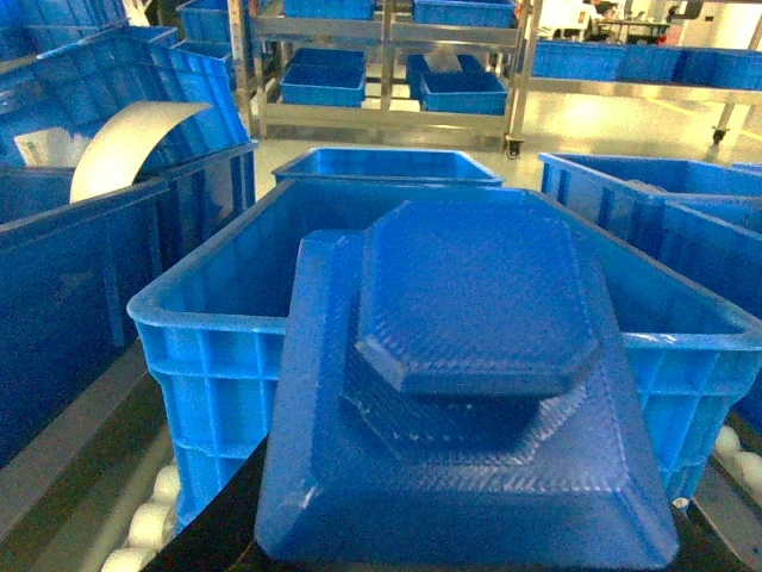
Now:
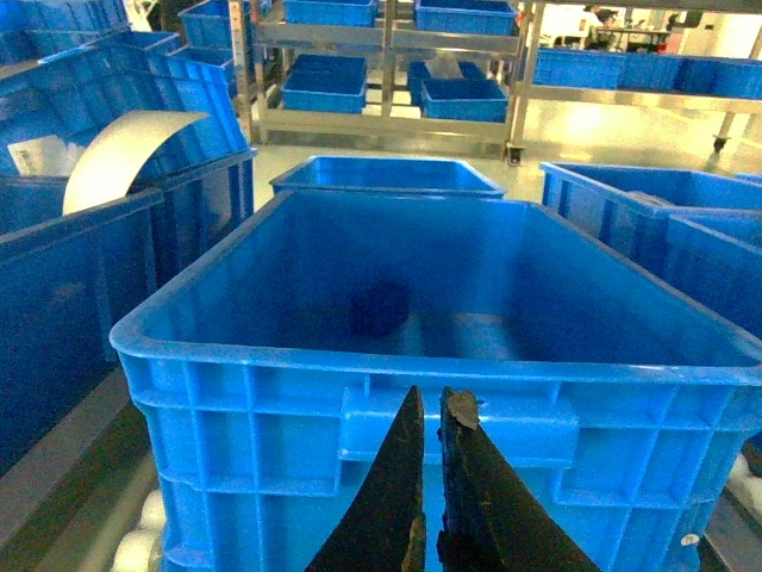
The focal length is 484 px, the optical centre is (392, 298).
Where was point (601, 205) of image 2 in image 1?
[599, 193]
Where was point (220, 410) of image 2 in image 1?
[233, 378]
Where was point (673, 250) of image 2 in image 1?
[668, 235]
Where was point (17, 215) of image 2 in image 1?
[24, 204]
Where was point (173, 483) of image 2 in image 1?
[187, 450]
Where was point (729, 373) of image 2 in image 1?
[714, 339]
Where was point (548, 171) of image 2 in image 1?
[546, 161]
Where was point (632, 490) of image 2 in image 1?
hidden
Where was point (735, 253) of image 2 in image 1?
[728, 236]
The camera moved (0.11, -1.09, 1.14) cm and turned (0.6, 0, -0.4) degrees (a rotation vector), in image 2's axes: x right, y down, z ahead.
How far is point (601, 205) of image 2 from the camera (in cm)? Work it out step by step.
Match in image 1: (599, 193)
Lens distortion: small
Without the rotation = (599, 193) rotated by (-0.6, 0, 0.4) degrees = (599, 200)
Parallax in y = 200 − 205 = -5 px, too small to triangulate
Estimated depth ≈ 74.4 cm
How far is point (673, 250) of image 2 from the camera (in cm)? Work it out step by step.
Match in image 1: (668, 235)
Lens distortion: small
Without the rotation = (668, 235) rotated by (-0.6, 0, 0.4) degrees = (668, 242)
Parallax in y = 242 − 250 = -8 px, too small to triangulate
Estimated depth ≈ 56.6 cm
